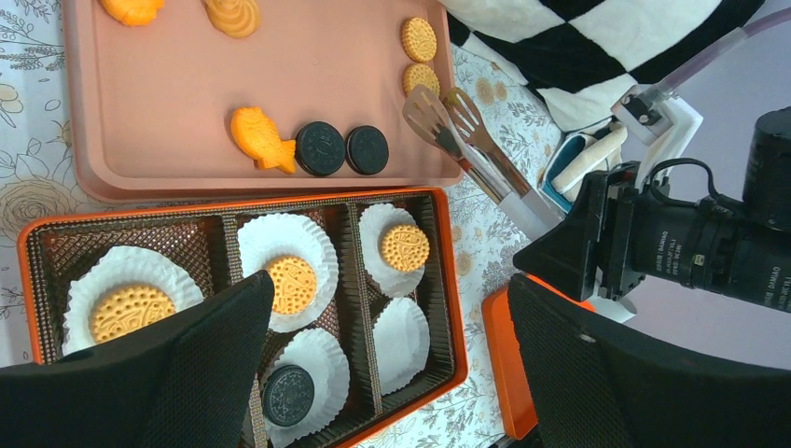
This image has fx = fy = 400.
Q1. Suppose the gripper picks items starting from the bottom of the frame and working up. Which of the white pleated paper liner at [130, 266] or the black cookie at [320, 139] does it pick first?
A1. the white pleated paper liner

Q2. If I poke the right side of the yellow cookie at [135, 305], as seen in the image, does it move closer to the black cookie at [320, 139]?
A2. no

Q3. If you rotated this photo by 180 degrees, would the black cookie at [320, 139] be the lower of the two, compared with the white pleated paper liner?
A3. yes

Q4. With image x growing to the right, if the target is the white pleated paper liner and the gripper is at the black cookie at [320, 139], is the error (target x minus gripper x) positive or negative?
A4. negative

